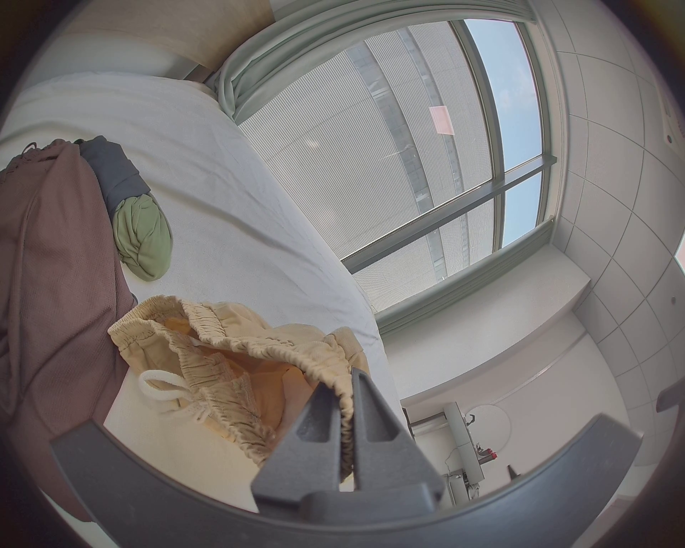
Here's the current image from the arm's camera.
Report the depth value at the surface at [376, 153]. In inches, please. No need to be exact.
44
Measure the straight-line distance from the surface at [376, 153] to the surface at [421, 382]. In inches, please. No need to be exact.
85
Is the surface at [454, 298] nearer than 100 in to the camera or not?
yes
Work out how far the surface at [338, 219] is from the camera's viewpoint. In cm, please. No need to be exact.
138
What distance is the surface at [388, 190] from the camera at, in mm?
1299
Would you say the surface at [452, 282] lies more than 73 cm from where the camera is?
yes
